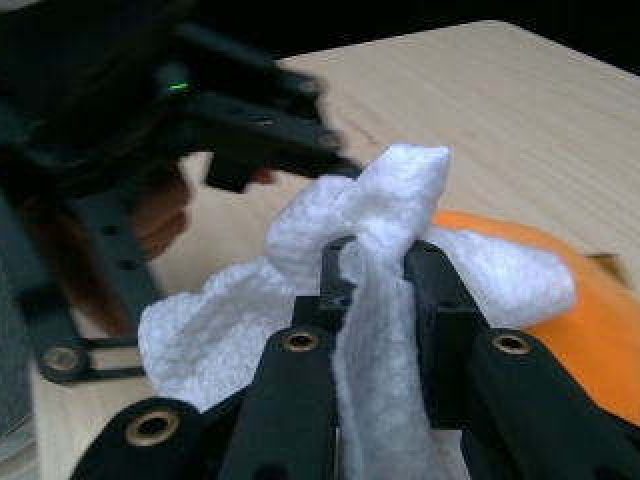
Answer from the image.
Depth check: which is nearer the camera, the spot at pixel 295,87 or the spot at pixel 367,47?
Between the spot at pixel 367,47 and the spot at pixel 295,87, the nearer to the camera turns out to be the spot at pixel 295,87.
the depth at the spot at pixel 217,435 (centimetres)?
In camera coordinates, the spot at pixel 217,435 has a depth of 6.2 centimetres.
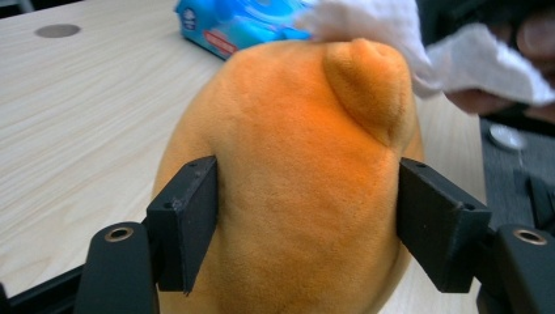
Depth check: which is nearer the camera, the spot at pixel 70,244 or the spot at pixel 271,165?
Between the spot at pixel 271,165 and the spot at pixel 70,244, the nearer to the camera turns out to be the spot at pixel 271,165.
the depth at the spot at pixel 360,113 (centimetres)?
In camera coordinates, the spot at pixel 360,113 has a depth of 8.1 centimetres.
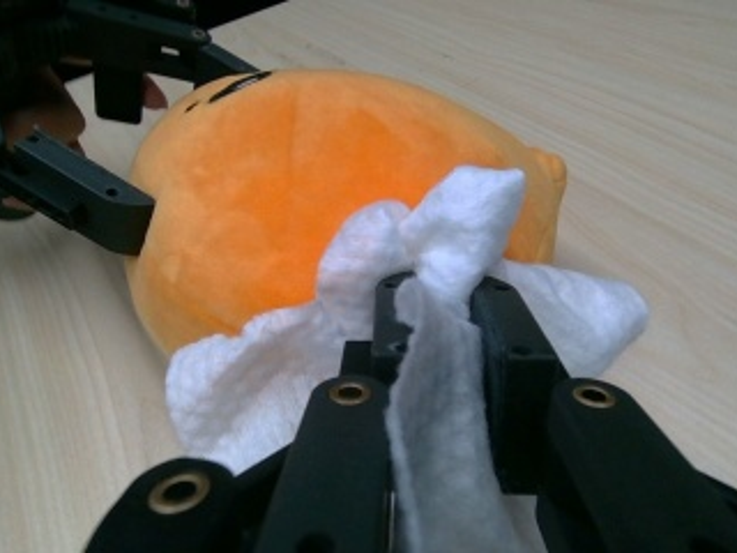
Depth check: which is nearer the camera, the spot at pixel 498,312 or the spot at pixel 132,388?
Between the spot at pixel 132,388 and the spot at pixel 498,312, the nearer to the camera turns out to be the spot at pixel 498,312.
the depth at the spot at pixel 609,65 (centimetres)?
In camera coordinates, the spot at pixel 609,65 has a depth of 32.0 centimetres.
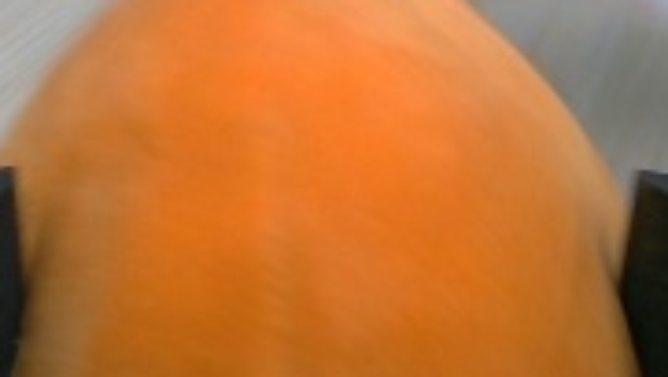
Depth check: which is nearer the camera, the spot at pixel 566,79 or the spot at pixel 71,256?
Between the spot at pixel 71,256 and the spot at pixel 566,79, the nearer to the camera turns out to be the spot at pixel 71,256.
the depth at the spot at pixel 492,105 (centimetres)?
In camera coordinates, the spot at pixel 492,105 has a depth of 9.4 centimetres.
